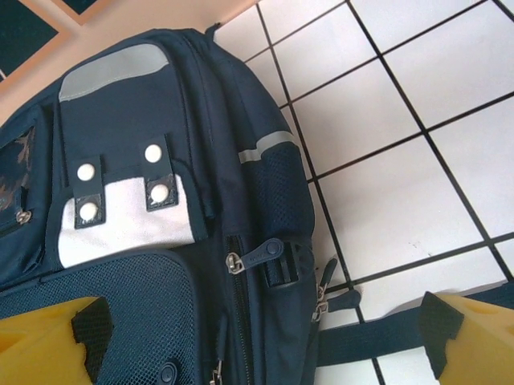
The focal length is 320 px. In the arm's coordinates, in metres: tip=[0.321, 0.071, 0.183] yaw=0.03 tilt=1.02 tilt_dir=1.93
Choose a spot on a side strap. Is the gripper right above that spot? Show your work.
Side strap: pixel (377, 341)
Where the gripper would land: (376, 338)
Offset right in the picture ≈ 0.001 m
Offset up in the picture ≈ -0.002 m
Picture right, in the arm's axes = (cos(yaw), sin(yaw)) = (cos(0.03), sin(0.03)) = (1.000, 0.030)
Picture up, in the arm's axes = (-sin(yaw), cos(yaw)) = (-0.030, 1.000)
Move = offset right × picture right + offset up × picture up = 0.001 × (1.000, 0.030) + (-0.002) × (-0.030, 1.000) = (0.001, -0.002) m
New position = tip + move = (0.321, 0.071) + (0.001, -0.002) = (0.322, 0.069) m
Length of the move = √(0.001² + (-0.002)²) = 0.002 m
Lined up (within 0.02 m)? 0.002 < 0.02, so yes
